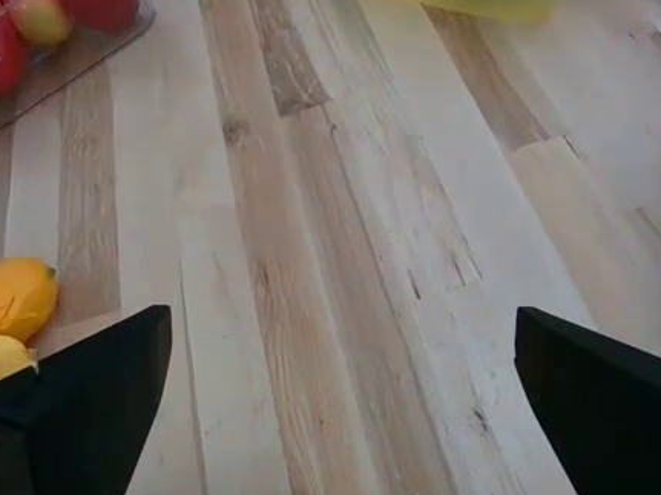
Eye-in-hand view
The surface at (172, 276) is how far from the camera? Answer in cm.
31.9 cm
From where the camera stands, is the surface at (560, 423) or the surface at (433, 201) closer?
The surface at (560, 423)
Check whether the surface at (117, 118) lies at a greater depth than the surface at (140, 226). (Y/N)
Y
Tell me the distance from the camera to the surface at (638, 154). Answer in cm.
31.1 cm
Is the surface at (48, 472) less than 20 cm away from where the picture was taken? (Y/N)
Y
